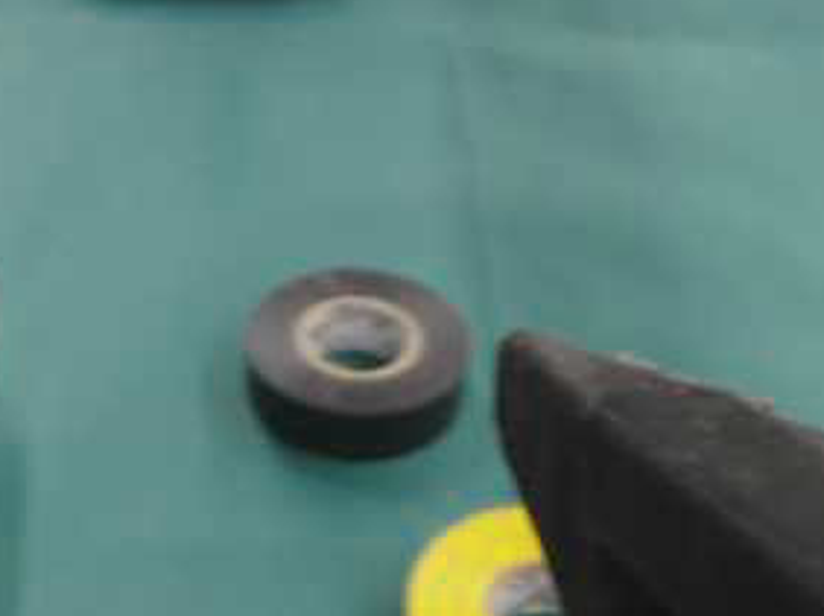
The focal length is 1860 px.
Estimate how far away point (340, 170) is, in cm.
65.0
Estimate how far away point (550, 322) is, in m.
0.59
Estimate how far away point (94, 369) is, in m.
0.57
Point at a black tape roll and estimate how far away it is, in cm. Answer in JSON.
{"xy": [352, 348], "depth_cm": 57.1}
